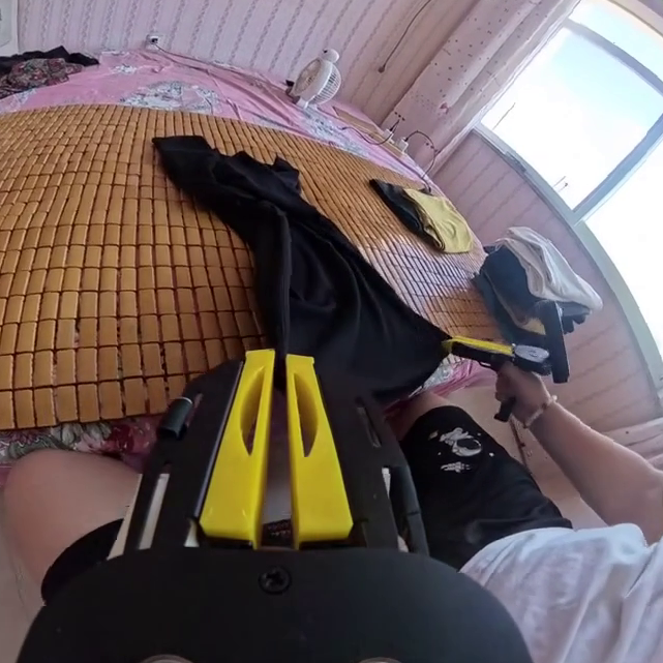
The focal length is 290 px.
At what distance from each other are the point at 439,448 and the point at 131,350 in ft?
1.659

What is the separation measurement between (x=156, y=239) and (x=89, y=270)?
12.9cm

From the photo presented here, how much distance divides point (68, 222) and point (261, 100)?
123.8 centimetres

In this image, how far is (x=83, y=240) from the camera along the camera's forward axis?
1.151ft

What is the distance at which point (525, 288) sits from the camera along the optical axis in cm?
82.7

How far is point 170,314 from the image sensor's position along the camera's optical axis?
1.238ft

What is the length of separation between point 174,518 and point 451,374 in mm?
759

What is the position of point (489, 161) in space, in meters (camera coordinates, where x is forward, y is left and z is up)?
(1.945, -1.296, 1.342)

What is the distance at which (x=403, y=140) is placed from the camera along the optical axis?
63.72 inches

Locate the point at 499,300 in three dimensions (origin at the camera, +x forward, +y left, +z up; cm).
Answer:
(96.7, -60.6, 11.7)

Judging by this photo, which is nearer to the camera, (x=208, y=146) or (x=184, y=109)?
(x=208, y=146)

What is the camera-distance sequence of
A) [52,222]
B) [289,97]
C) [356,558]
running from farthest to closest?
1. [289,97]
2. [52,222]
3. [356,558]

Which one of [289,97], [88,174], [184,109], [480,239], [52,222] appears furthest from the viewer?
[480,239]

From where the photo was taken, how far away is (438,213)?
1.131m

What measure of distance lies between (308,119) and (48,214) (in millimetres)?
1331

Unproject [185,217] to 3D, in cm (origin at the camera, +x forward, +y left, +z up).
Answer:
(49.0, 27.2, 22.4)

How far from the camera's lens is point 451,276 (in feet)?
3.173

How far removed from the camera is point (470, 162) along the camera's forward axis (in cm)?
206.4

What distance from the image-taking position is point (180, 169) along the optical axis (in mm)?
522

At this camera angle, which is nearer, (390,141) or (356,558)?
(356,558)

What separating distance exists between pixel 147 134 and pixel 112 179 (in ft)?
0.874

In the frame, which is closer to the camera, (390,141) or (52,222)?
(52,222)

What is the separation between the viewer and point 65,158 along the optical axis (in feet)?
1.345
